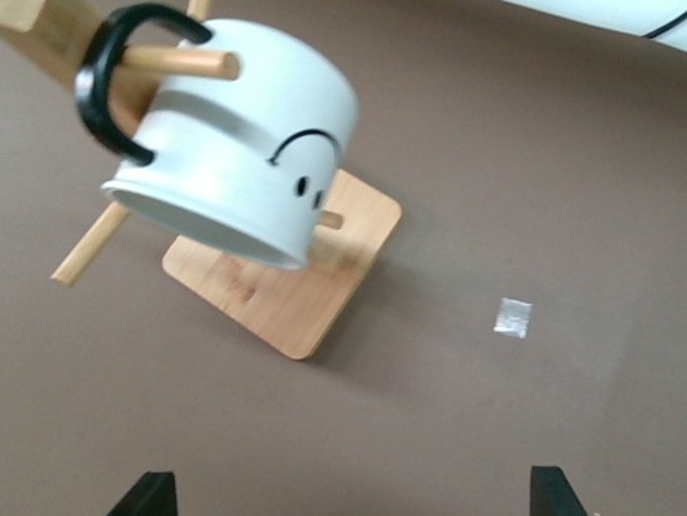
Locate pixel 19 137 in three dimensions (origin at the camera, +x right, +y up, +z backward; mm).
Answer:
(-318, 119, -616)

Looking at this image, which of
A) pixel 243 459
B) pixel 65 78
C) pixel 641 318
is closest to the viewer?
pixel 65 78

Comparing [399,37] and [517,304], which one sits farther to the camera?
[399,37]

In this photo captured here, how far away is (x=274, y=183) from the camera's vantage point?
24.9 centimetres

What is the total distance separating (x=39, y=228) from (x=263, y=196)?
42.4 cm

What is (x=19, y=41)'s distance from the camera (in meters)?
0.225

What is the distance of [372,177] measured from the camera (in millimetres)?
537

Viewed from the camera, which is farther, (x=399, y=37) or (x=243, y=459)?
(x=399, y=37)

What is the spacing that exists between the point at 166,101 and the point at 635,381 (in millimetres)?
399

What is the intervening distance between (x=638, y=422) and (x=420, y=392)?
0.172 metres

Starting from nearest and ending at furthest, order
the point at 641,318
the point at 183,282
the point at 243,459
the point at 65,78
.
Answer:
the point at 65,78
the point at 641,318
the point at 243,459
the point at 183,282

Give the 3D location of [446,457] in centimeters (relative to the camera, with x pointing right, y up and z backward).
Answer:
(8.2, -15.8, -46.8)

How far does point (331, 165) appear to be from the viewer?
0.903 ft

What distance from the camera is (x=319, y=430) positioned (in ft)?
1.616

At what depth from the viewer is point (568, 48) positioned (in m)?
0.530

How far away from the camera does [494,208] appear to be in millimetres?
509

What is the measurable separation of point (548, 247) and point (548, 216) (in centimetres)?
2.7

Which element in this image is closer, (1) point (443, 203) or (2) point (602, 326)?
(2) point (602, 326)

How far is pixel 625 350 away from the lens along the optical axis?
46.2cm

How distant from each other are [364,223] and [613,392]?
0.805 ft

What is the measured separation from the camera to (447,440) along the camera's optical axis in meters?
0.471

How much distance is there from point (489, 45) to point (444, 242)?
193 mm

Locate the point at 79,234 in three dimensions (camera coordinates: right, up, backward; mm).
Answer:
(-243, 22, -576)
